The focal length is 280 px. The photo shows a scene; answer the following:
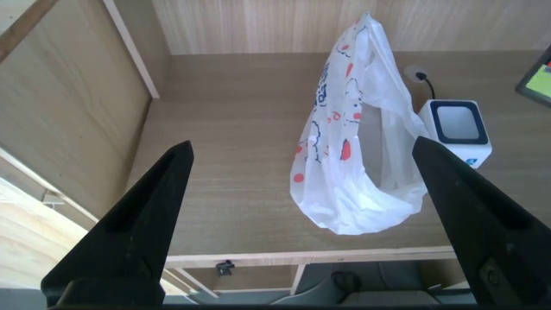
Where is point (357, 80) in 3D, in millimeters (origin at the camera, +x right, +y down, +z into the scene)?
(117, -107, 424)

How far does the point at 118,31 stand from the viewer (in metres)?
0.492

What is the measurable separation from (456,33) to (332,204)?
1.783 ft

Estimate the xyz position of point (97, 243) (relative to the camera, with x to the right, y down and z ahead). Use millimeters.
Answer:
(-47, 23, 76)

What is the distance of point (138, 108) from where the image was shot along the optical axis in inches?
22.25

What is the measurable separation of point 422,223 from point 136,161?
0.499 meters

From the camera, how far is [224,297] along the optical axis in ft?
3.379

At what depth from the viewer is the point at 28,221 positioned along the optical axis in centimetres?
41.2

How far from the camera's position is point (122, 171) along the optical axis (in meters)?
0.514

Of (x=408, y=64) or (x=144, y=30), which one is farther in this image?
(x=408, y=64)

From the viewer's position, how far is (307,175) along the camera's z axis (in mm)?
446

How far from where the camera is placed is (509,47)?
717 millimetres

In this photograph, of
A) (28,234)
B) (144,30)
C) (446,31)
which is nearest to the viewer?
(28,234)

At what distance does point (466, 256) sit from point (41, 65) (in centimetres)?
44.2

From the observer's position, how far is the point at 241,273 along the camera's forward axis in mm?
983

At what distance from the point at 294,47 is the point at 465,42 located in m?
0.408

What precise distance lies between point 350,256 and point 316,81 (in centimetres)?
37.6

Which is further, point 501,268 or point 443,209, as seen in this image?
point 443,209

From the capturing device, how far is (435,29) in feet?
2.167

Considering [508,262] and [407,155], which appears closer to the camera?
[508,262]

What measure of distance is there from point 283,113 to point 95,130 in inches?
13.00

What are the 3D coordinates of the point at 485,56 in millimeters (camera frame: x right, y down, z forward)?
(509, -239, 710)

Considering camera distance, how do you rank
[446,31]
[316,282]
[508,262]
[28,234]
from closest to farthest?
[508,262] < [28,234] < [446,31] < [316,282]
